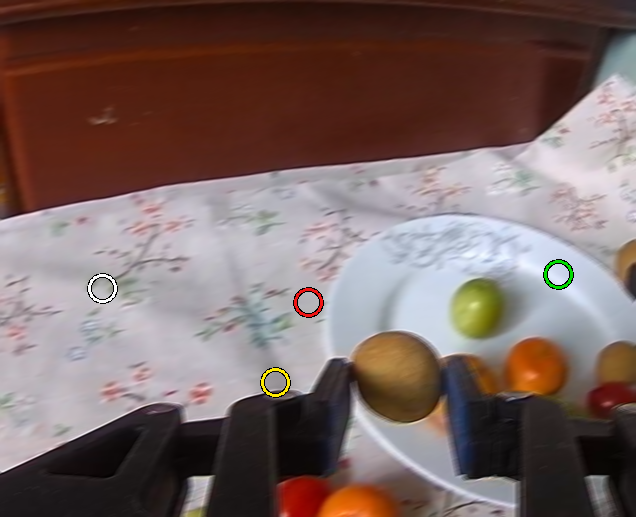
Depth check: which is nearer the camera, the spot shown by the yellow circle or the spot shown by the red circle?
The spot shown by the yellow circle sits closer.
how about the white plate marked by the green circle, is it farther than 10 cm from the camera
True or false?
True
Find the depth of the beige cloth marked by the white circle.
About 30.3 cm from the camera.
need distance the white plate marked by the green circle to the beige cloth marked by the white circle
Close to 28.3 cm.
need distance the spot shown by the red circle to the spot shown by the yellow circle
Roughly 5.8 cm in a straight line.
